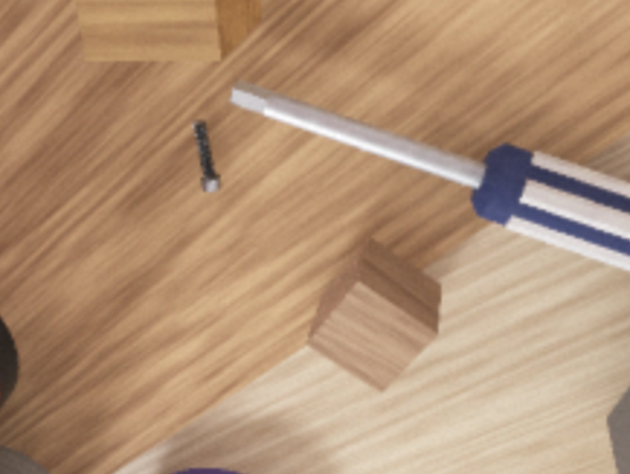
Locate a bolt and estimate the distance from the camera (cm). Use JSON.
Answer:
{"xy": [207, 161], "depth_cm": 24.2}

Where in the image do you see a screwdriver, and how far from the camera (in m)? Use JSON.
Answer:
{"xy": [535, 193], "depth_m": 0.210}

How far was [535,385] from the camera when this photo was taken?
26.4 cm

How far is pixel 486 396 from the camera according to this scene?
269mm

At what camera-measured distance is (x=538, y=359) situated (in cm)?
25.9

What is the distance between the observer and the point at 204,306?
0.272 meters

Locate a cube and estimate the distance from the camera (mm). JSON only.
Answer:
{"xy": [375, 315], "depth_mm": 229}

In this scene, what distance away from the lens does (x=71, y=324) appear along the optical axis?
0.285 meters

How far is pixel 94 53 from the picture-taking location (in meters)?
0.193

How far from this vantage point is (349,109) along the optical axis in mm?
232
